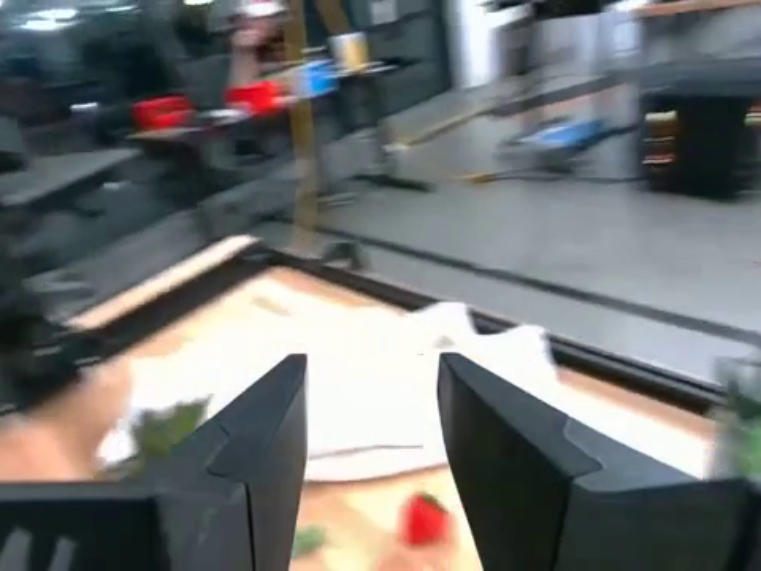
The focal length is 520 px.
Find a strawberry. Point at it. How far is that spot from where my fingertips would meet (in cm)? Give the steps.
Where the fingertips would meet: pixel (382, 374), depth ≈ 10.9 cm
Strawberry: pixel (425, 516), depth ≈ 35.9 cm
Forward = object depth - fingertip depth = 35.9 - 10.9 = 25.0 cm
Right of the fingertips ≈ 5.4 cm
Down from the fingertips ≈ 14.2 cm
Distance = sqrt(forward^2 + right^2 + down^2) = sqrt(25.0^2 + 5.4^2 + 14.2^2) = 29.3 cm
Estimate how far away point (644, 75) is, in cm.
270.7
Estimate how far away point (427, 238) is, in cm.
279.8
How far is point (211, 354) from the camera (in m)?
0.587
